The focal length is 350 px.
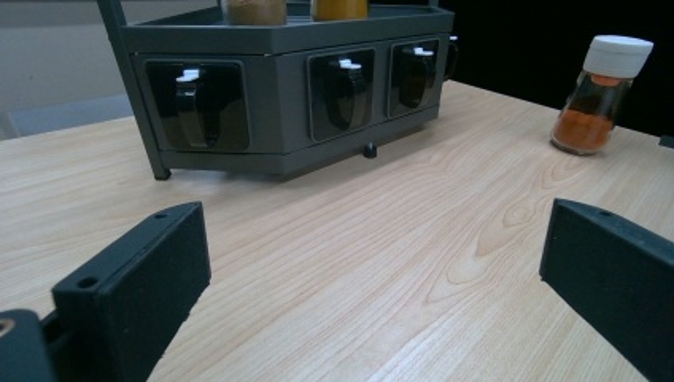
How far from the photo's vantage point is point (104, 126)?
0.55 metres

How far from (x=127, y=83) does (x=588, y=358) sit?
17.62 inches

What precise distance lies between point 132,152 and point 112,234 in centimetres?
19.0

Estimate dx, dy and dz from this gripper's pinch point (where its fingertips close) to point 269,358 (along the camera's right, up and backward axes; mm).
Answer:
(-54, -102, -113)

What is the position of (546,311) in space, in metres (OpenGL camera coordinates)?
(0.165, -0.094, -0.271)

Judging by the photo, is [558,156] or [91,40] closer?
[558,156]

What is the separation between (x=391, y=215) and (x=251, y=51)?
0.21 m

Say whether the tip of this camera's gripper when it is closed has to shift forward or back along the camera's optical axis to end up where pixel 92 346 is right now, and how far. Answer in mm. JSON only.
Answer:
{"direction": "back", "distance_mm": 55}

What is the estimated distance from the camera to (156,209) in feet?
1.19

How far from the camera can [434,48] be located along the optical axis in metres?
0.46

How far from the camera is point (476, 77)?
1.10 m

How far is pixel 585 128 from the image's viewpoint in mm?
485

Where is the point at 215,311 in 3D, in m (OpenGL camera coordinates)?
(-0.091, -0.089, -0.257)

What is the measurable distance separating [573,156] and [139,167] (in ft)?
2.06

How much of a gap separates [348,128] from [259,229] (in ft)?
0.52

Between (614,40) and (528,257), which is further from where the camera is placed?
(614,40)

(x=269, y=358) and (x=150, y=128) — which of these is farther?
(x=150, y=128)

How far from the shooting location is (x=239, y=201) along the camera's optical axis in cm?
38.5

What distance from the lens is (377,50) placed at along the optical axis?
0.40m

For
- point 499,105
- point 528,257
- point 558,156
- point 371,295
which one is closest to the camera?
point 371,295

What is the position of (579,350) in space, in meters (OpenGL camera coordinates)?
(0.171, -0.112, -0.242)

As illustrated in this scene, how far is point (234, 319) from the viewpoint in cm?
25.1

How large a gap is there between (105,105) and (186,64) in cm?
140.5

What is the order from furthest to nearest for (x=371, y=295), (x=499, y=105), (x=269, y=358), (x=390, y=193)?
(x=499, y=105) → (x=390, y=193) → (x=371, y=295) → (x=269, y=358)

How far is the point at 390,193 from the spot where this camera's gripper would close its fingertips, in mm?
305

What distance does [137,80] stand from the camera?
330mm

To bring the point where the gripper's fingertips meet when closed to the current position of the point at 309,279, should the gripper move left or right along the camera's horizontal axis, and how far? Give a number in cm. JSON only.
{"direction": "left", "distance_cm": 3.3}
